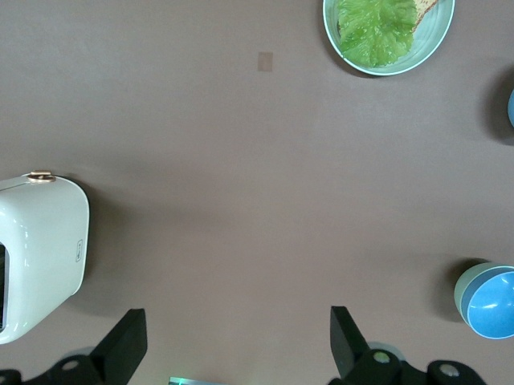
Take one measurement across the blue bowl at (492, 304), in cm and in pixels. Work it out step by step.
Physical size ≈ 12.1 cm
Opposite edges: (487, 271), (487, 337)
Size in the image = 337 - 271 = 66 px
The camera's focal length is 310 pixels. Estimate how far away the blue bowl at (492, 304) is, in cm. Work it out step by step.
Distance from the camera = focal length · physical size / size in the image = 310 · 12.1 / 66 = 56.8 cm
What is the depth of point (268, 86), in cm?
51.5
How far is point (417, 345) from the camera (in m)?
0.623
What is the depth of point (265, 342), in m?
0.625
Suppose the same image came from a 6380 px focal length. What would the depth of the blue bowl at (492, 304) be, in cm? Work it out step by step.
Distance from the camera = focal length · physical size / size in the image = 6380 · 12.1 / 66 = 1169.7 cm
